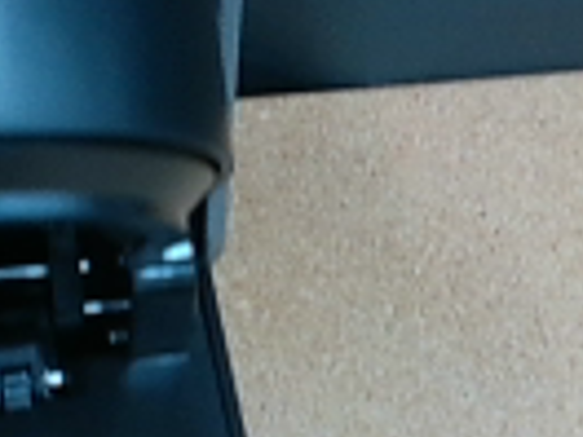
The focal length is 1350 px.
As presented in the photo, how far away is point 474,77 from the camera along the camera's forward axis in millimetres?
650

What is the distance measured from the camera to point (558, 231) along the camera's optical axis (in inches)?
23.88

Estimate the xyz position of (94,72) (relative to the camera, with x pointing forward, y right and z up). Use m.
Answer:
(0.144, -0.021, 0.016)

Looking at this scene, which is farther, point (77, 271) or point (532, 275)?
point (532, 275)

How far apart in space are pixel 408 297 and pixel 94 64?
1.442 feet

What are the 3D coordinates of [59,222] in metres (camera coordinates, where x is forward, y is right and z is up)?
(0.149, -0.026, 0.000)

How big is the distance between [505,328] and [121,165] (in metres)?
0.440

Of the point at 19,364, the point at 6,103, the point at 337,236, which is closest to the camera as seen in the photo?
the point at 6,103

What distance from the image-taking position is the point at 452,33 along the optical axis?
0.615 metres

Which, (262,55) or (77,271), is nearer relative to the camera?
(77,271)

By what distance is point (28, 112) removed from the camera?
138mm

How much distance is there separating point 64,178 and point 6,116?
11mm

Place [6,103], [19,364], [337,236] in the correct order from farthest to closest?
[337,236] > [19,364] > [6,103]

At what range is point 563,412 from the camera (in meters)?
0.555

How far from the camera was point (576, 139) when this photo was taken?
0.638 meters

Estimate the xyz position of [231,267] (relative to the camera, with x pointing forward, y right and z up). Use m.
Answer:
(0.572, -0.025, -0.021)

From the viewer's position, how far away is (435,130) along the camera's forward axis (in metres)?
0.631

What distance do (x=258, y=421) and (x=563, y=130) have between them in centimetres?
21.2

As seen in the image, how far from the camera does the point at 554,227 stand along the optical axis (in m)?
0.608

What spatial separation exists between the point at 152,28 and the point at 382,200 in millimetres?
453

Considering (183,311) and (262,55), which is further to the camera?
(262,55)

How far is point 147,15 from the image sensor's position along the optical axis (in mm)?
153

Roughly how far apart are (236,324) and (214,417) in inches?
12.89
